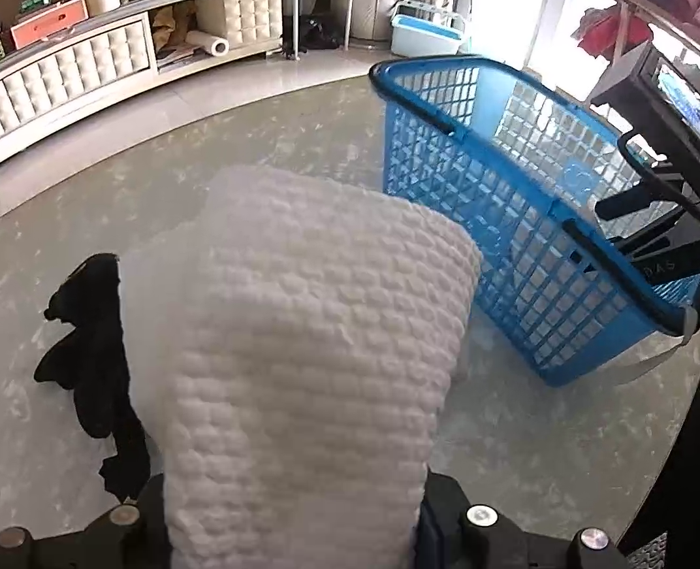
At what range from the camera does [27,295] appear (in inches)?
10.51

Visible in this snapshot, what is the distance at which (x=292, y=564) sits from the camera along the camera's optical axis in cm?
6.7

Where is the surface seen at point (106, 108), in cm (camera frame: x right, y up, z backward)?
(-93.5, 74.7, -127.0)

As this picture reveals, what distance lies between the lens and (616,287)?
6.75 inches

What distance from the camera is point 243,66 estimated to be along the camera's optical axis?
1.537 meters

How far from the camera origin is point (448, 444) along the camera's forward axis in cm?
23.8

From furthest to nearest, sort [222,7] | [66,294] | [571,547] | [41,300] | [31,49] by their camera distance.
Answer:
[222,7]
[31,49]
[41,300]
[66,294]
[571,547]

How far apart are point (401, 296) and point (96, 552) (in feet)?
0.267

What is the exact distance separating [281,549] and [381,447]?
3.0 cm

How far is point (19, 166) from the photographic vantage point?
3.384 feet

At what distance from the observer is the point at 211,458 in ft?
0.220

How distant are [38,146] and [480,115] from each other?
1538mm

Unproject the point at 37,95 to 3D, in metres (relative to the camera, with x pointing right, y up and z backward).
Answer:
(-1.053, 0.726, -0.970)

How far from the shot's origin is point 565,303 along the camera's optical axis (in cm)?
21.8

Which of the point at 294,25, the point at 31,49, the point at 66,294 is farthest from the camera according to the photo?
the point at 294,25

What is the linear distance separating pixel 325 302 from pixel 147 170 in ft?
1.268

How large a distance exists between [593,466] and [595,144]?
0.856 feet

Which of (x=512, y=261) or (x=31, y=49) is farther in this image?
(x=31, y=49)

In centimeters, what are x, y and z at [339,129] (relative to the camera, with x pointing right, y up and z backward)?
(-0.9, 18.6, -45.2)

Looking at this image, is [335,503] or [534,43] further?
[534,43]

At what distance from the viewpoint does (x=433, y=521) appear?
0.248 feet

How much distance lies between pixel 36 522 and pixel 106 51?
1516mm

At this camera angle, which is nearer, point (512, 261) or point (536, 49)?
point (512, 261)
